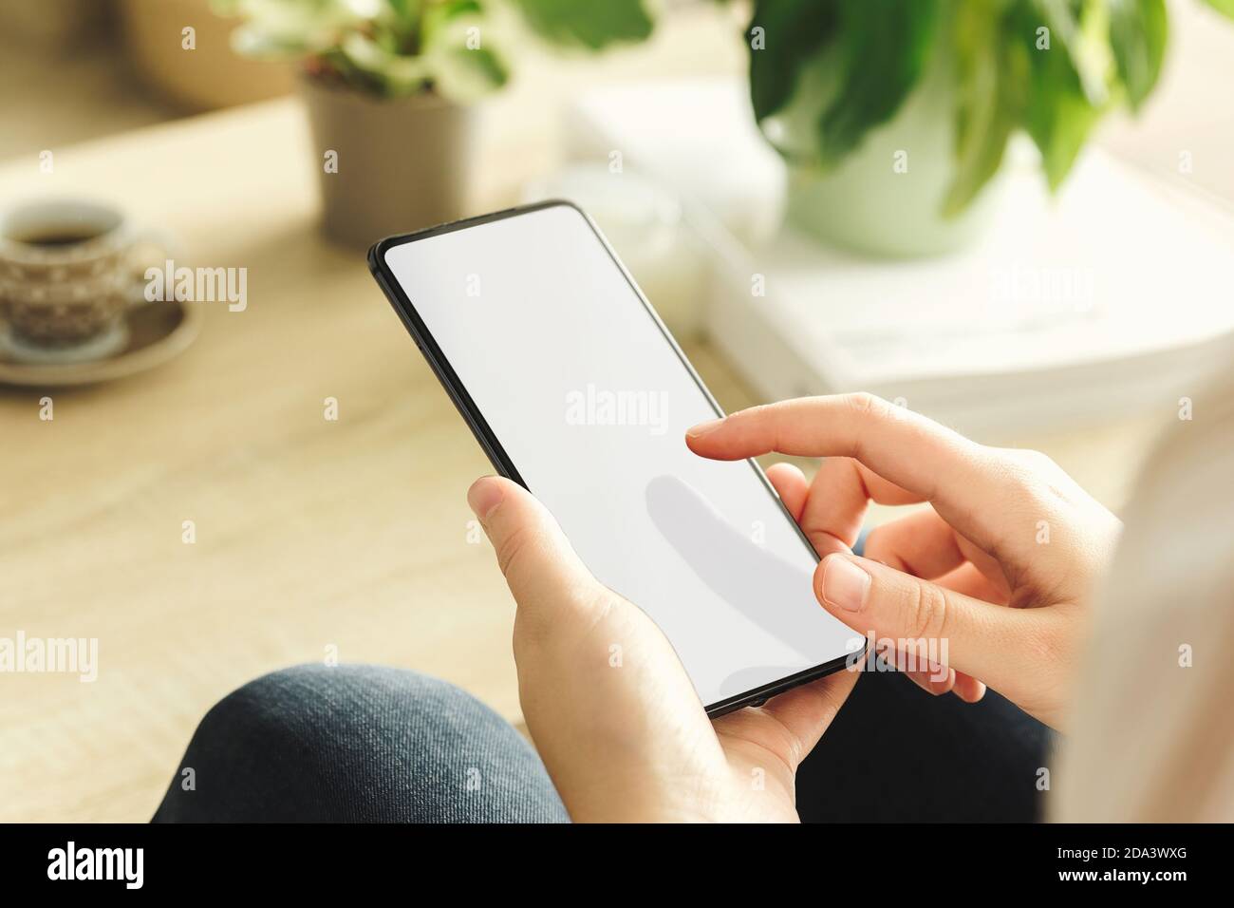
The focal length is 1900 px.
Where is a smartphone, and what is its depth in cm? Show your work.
Pixel: (613, 443)
Edge pixels: (443, 227), (802, 683)
Apparent size = sqrt((802 - 443)^2 + (683 - 227)^2) = 580 px
Real size ≈ 14.5 cm
Depth = focal length * real size / apparent size = 1900 * 14.5 / 580 = 47.5 cm
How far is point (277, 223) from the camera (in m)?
0.692
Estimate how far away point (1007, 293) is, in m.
0.630
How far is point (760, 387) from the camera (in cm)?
62.0
